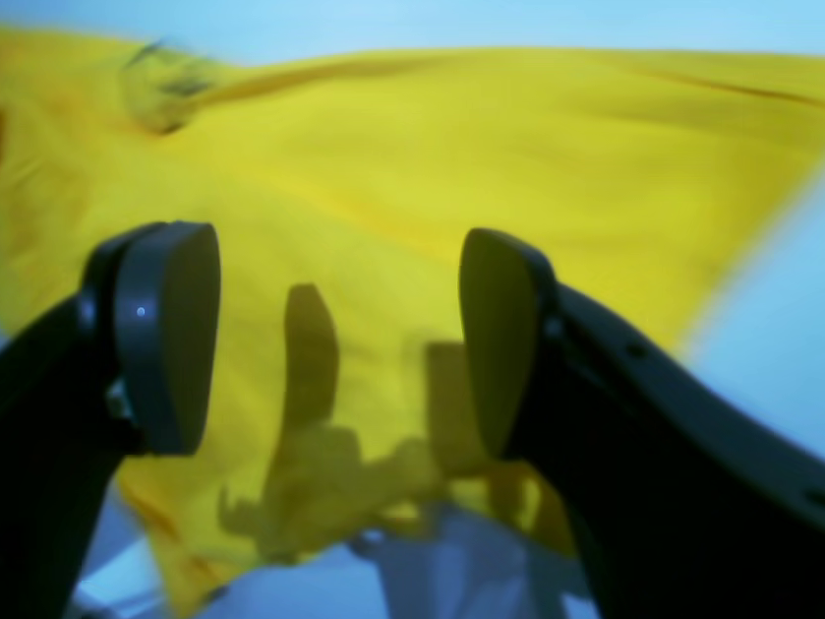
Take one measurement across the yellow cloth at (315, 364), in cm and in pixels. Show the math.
Real size ≈ 20.0 cm
Edges: (306, 557), (331, 58)
Size in pixels = √((331 − 306)² + (557 − 58)²) = 500 px
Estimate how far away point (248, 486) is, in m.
0.231
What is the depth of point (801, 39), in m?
0.150
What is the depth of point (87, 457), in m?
0.079
